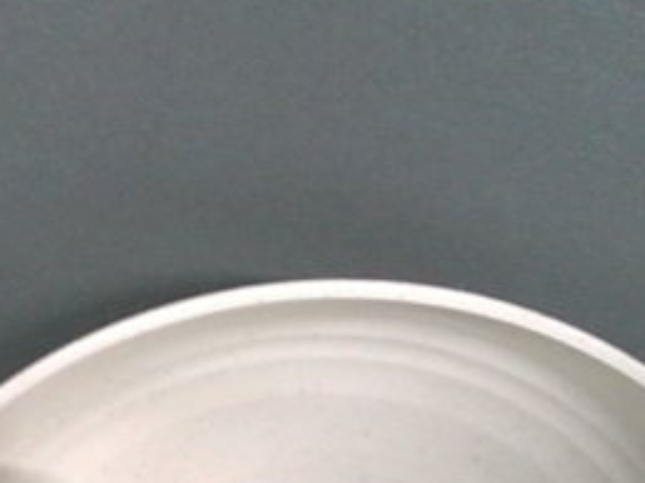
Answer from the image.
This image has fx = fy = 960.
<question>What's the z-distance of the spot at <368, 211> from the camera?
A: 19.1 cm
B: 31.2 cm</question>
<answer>A</answer>
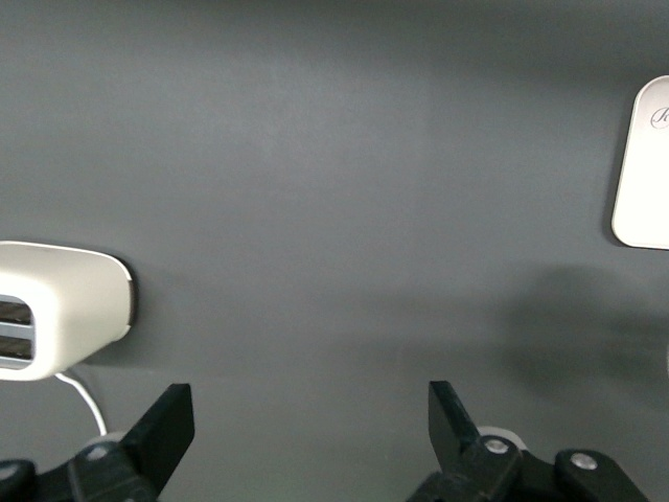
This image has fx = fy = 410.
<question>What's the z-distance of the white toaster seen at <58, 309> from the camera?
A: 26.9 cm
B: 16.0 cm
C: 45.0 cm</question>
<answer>C</answer>
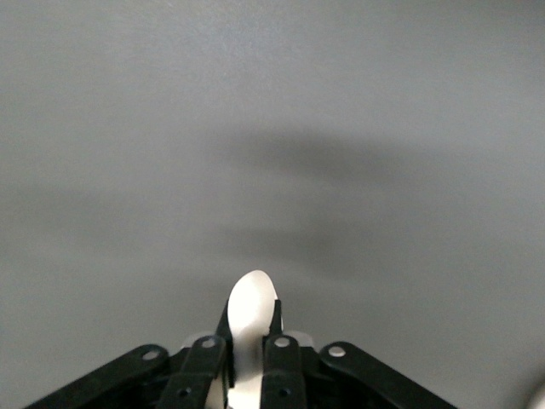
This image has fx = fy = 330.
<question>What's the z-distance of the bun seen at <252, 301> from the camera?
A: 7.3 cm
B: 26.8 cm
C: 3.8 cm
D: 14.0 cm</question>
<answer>D</answer>
